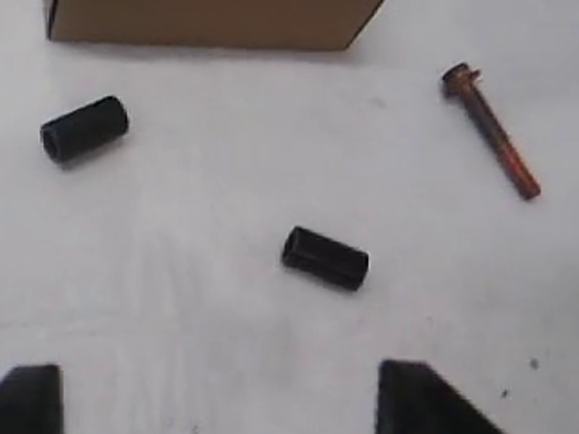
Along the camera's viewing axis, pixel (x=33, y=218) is 0.35 meters out.
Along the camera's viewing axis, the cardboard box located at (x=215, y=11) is 0.39 meters out.
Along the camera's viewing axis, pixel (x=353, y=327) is 0.38 meters out.
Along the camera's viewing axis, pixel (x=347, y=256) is 0.38 meters out.
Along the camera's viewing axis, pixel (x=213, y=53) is 0.41 meters out.
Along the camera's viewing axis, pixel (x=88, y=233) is 0.35 meters out.
